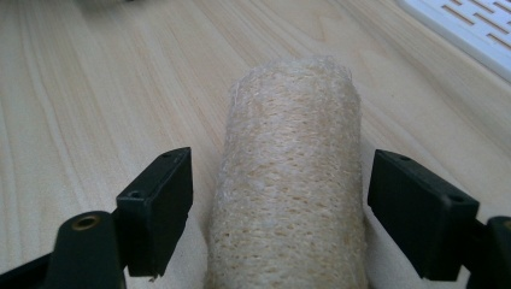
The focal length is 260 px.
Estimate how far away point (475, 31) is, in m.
0.154
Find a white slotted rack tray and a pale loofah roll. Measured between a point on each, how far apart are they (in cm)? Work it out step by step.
White slotted rack tray: pixel (470, 21), depth ≈ 15.9 cm
Pale loofah roll: pixel (288, 243), depth ≈ 6.2 cm
Difference across the image ≈ 15.8 cm
Depth difference = 15.9 − 6.2 = 9.7 cm
Straight-line distance = √(difference across the image² + depth difference²) = √(15.8² + 9.7²) = 18.5 cm
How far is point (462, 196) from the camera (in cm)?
6.2
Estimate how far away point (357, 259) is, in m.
0.069
